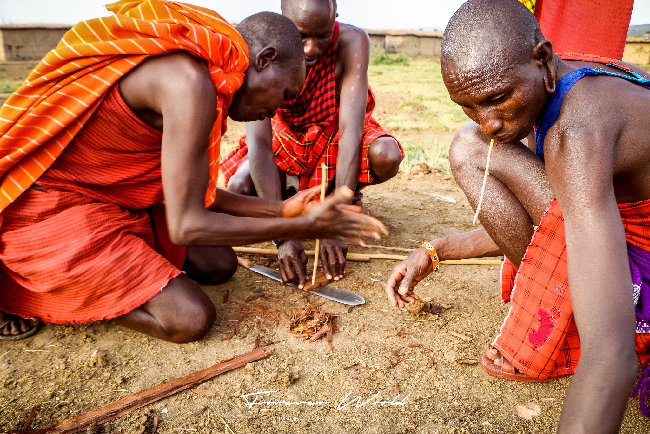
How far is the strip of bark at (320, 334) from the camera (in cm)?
207.6
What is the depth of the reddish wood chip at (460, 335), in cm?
203.9
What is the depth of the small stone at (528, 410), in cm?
163.5
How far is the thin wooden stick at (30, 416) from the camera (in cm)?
161.2
